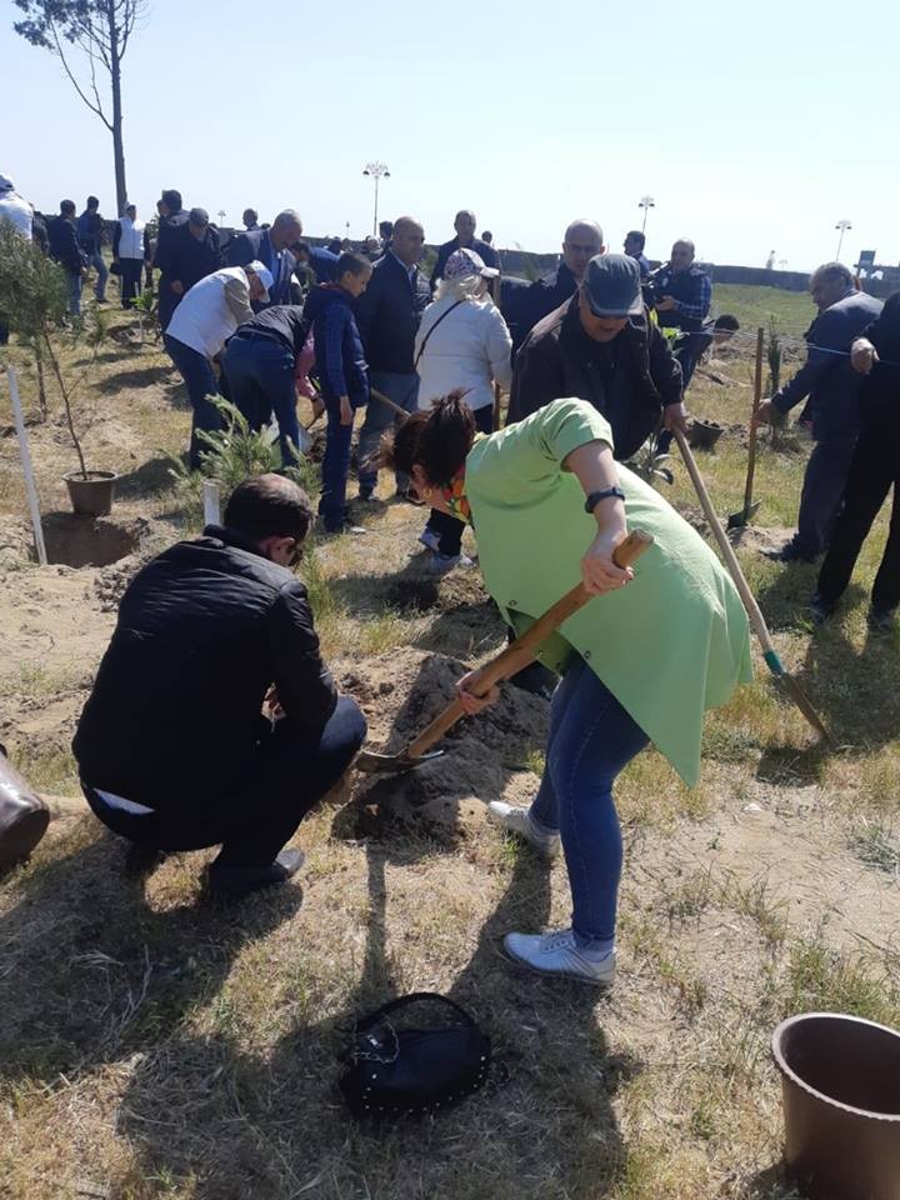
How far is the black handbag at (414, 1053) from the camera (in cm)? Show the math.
Edge pixels: (343, 1058), (490, 1057)
True span ≈ 35.0 cm
Span in the image = √((490 - 343)² + (1058 - 1057)²) = 147 px
Focal length ≈ 930 px
Depth = focal length × true span / span in the image = 930 × 35.0 / 147 = 221.4 cm
